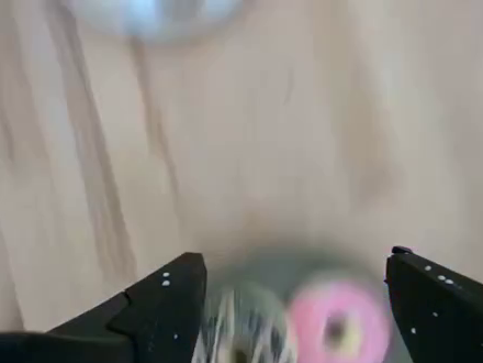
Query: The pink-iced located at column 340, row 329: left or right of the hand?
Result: right
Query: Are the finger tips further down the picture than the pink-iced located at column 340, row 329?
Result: no
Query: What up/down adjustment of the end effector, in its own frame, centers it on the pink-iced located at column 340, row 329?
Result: 14.4 centimeters down
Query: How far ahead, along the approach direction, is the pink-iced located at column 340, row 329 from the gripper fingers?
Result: ~13.7 centimeters
